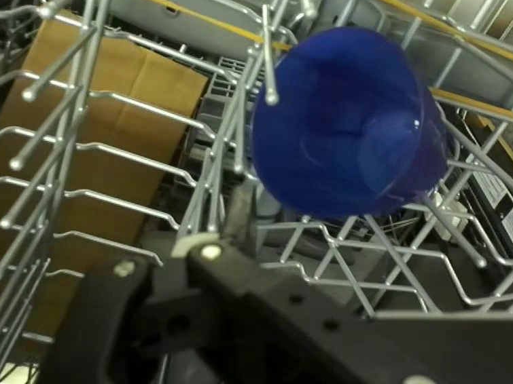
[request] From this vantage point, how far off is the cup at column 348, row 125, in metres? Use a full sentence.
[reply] Seen from the camera, the cup at column 348, row 125 lies at a depth of 0.220 m.
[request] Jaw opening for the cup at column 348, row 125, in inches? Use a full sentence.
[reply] The real width of the cup at column 348, row 125 is roughly 2.9 in.
